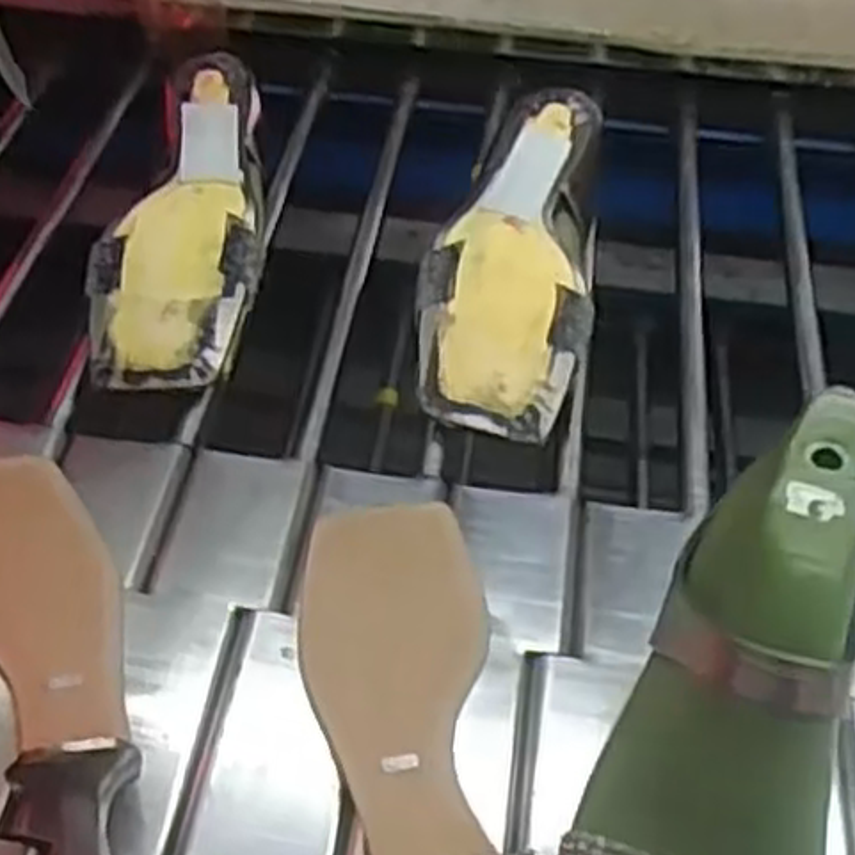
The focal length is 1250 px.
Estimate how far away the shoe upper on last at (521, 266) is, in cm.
67.2
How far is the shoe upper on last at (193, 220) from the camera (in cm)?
69.0
